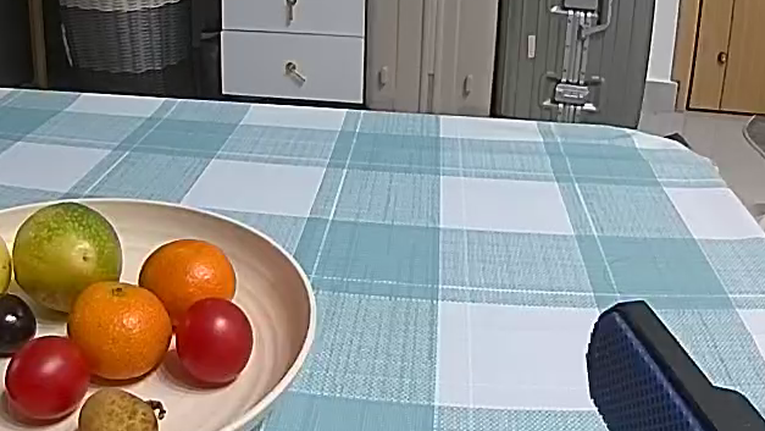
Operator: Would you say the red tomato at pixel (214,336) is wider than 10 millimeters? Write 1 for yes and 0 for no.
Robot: 1
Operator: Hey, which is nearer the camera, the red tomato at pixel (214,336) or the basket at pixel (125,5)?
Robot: red tomato
